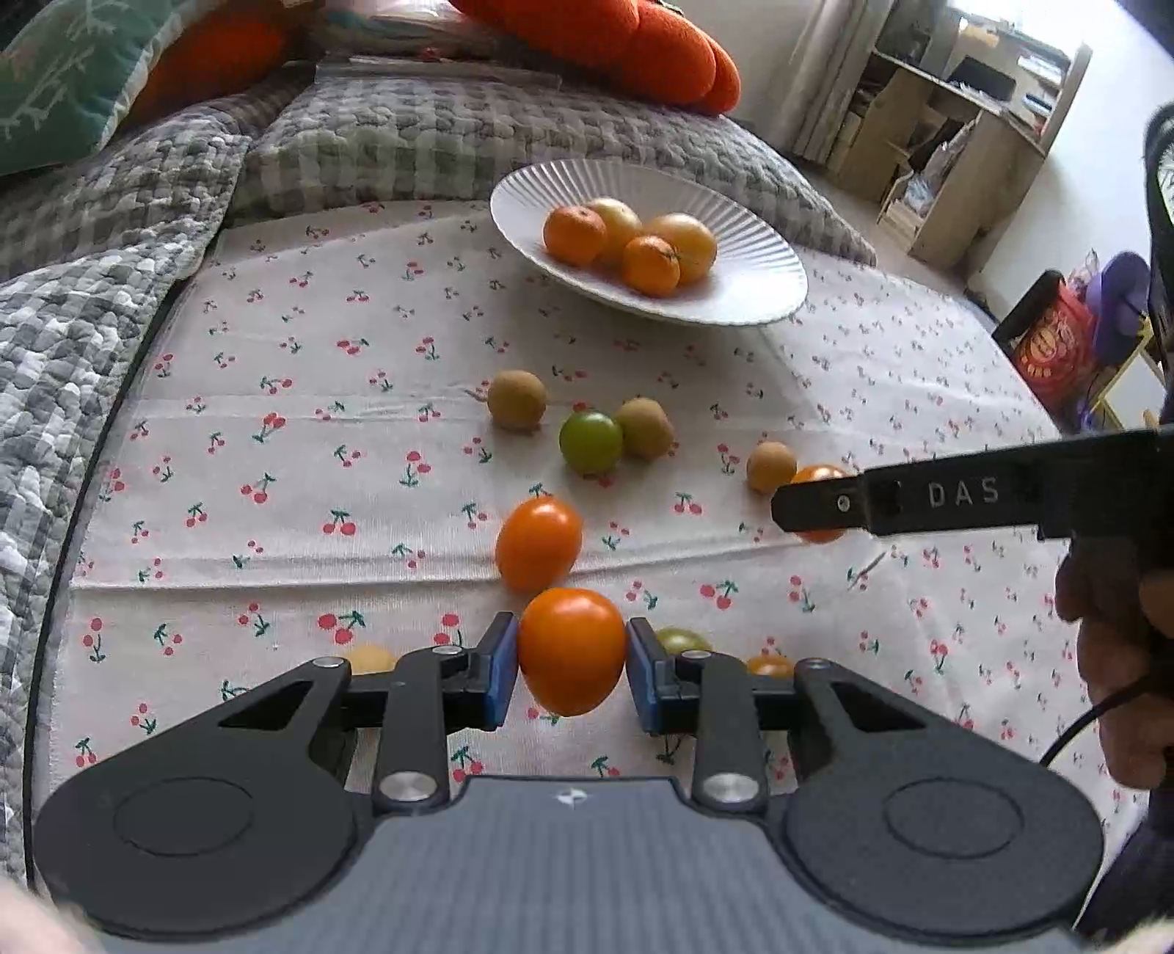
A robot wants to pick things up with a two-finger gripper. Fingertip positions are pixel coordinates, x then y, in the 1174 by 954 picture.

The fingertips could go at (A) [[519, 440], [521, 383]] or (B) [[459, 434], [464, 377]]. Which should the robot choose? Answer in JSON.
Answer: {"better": "A", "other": "misses"}

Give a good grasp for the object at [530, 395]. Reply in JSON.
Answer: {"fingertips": [[448, 438], [579, 392]]}

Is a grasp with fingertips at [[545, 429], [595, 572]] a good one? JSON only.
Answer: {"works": false, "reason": "slips"}

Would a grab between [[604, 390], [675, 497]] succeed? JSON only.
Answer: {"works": true}

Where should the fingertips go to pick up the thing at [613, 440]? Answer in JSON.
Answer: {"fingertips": [[530, 477], [683, 426]]}

